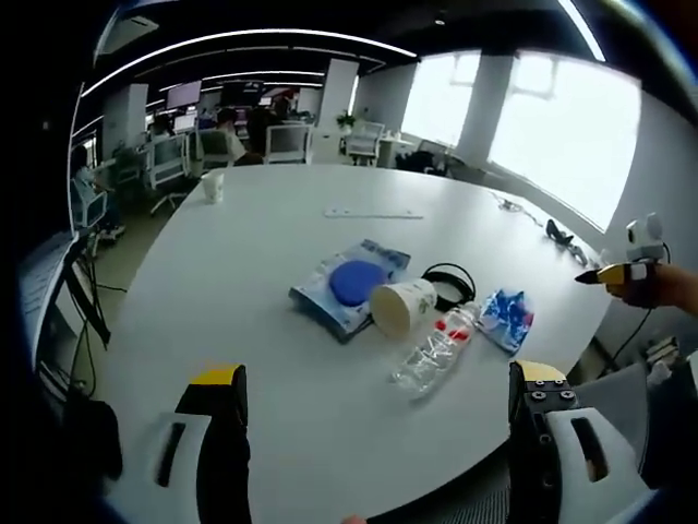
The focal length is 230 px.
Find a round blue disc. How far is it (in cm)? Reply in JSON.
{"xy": [354, 278], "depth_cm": 37.4}
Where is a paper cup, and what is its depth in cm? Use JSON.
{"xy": [400, 305], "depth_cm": 28.0}
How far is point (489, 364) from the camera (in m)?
0.292
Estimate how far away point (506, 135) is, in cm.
214.7
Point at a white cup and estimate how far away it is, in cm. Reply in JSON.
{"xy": [212, 180], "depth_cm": 50.1}
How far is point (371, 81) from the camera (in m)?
4.702
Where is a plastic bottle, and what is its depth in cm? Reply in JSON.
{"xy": [430, 360], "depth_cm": 23.0}
